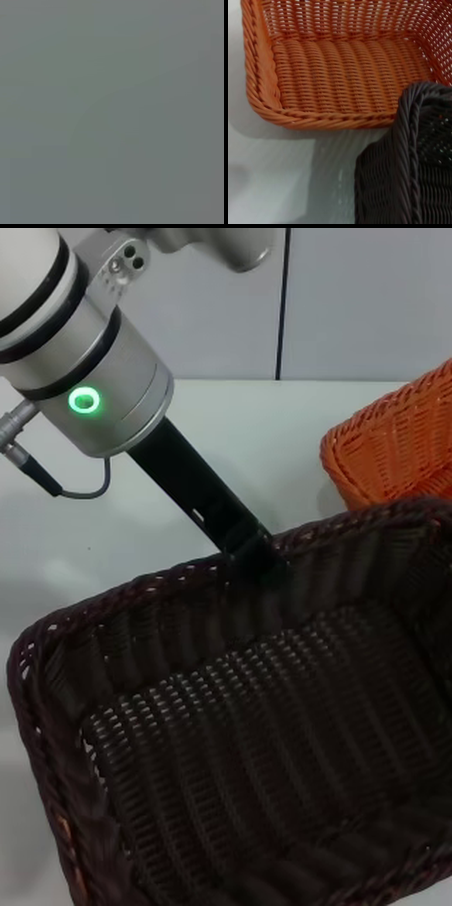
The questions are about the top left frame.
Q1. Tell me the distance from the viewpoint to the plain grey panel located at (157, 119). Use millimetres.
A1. Maybe 414 millimetres.

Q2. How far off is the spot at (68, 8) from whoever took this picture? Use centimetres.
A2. 41.8 centimetres from the camera.

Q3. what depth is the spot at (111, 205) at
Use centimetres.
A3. 39.8 centimetres, roughly.

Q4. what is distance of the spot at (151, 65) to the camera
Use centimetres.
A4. Roughly 42.0 centimetres from the viewpoint.

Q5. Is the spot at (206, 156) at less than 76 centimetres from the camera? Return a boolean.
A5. true

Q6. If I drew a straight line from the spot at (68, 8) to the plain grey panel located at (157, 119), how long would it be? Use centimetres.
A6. I'd say 8.7 centimetres.

